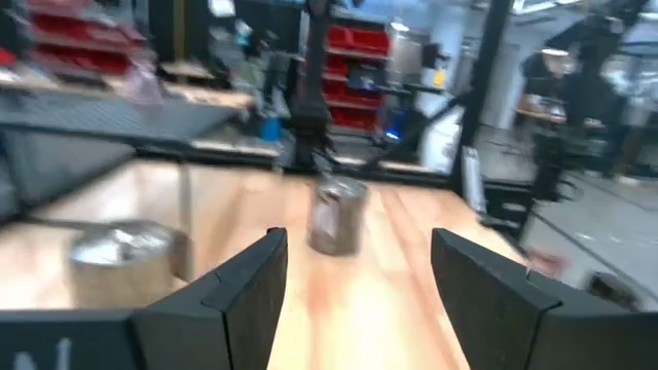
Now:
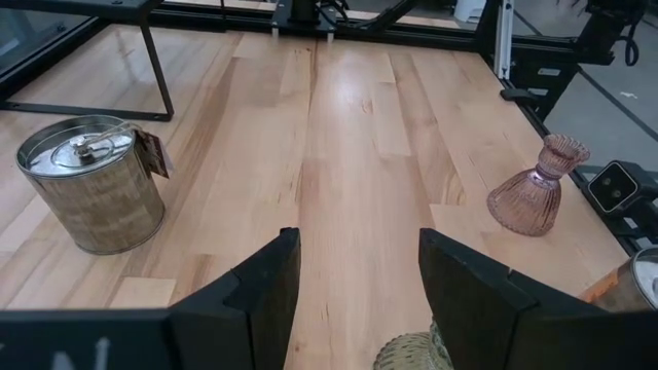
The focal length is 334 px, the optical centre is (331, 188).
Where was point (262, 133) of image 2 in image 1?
hidden
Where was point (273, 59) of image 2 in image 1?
[279, 191]
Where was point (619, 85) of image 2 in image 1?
[573, 225]
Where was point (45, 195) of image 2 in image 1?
[78, 289]
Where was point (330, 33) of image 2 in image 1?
[326, 172]
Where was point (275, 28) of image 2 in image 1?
[280, 167]
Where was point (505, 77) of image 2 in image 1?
[481, 210]
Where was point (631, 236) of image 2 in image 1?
hidden
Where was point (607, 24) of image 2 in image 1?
[552, 172]
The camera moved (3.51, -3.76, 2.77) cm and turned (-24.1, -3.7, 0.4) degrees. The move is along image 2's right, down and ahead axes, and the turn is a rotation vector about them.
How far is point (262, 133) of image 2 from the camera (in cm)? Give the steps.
Match in image 1: hidden, so can't triangulate
Depth: about 42.4 cm
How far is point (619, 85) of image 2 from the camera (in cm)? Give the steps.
Match in image 1: (573, 225)
Lens distortion: small
With the camera's turn undone = (573, 225) rotated by (24.1, 3.7, -0.4) degrees = (620, 77)
Parallax in y = 77 - 85 = -8 px, too small to triangulate
Depth: about 261.4 cm
